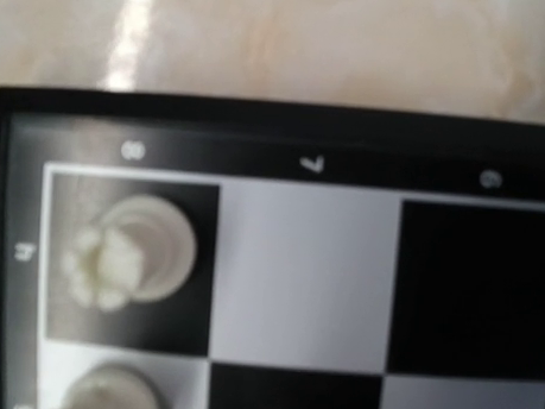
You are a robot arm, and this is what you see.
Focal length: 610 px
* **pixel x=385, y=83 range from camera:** 11.8 cm
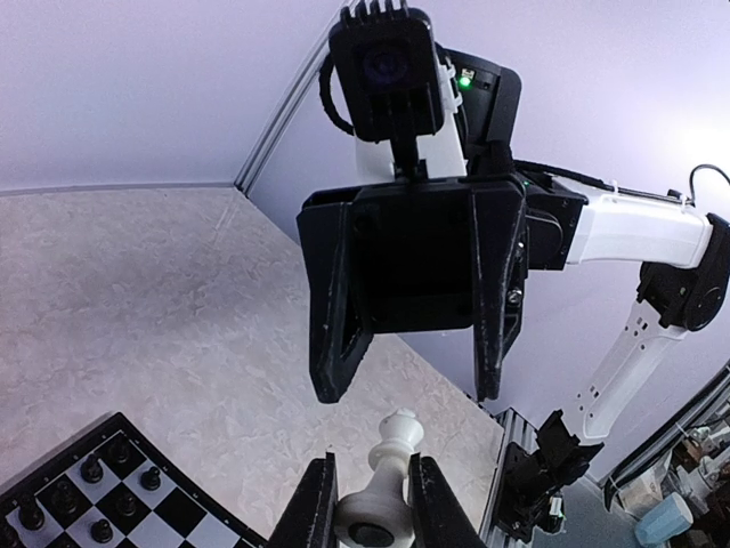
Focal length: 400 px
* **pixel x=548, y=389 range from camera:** 69.2 cm
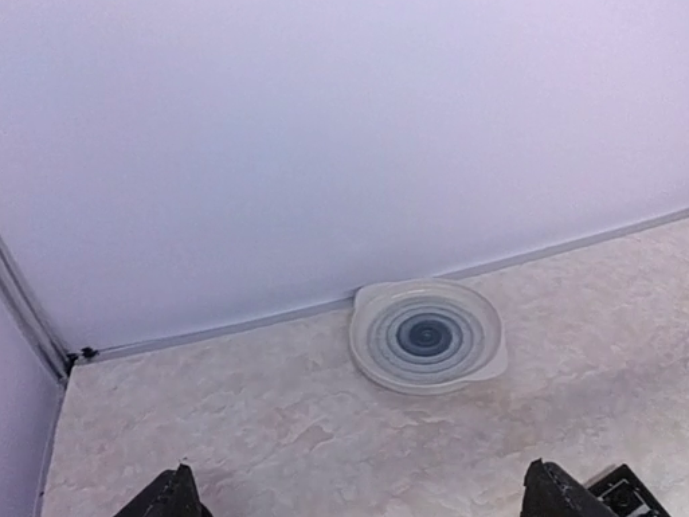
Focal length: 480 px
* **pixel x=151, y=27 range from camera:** 43.4 cm
